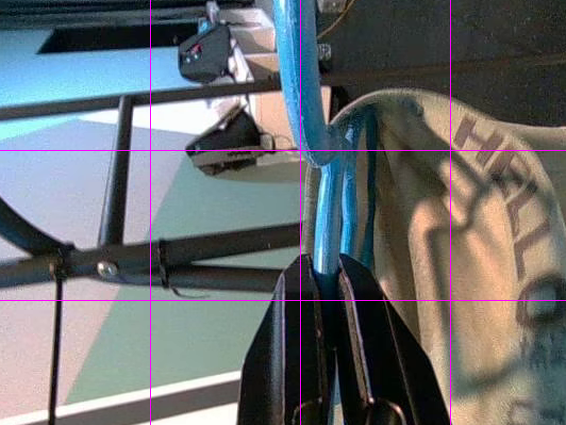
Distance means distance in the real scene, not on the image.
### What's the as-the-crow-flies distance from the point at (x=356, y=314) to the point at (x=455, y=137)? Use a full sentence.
The Euclidean distance from the point at (x=356, y=314) to the point at (x=455, y=137) measures 7.8 centimetres.

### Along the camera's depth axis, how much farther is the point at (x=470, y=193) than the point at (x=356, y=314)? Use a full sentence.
How much farther the point at (x=470, y=193) is than the point at (x=356, y=314) from the camera: 5.5 centimetres.

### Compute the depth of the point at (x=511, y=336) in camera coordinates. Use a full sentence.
The depth of the point at (x=511, y=336) is 12.4 centimetres.

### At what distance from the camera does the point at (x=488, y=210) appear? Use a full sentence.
Measured from the camera, the point at (x=488, y=210) is 13.1 centimetres away.

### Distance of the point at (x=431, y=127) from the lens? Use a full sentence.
From where the picture was taken, the point at (x=431, y=127) is about 13.6 centimetres away.

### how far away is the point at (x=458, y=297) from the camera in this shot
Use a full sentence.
The distance between the lens and the point at (x=458, y=297) is 13.4 centimetres.

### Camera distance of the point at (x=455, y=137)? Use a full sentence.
The estimated depth of the point at (x=455, y=137) from the camera is 13.1 centimetres.

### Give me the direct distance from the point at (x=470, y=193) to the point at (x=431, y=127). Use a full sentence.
Going straight from the point at (x=470, y=193) to the point at (x=431, y=127) covers 2.5 centimetres.

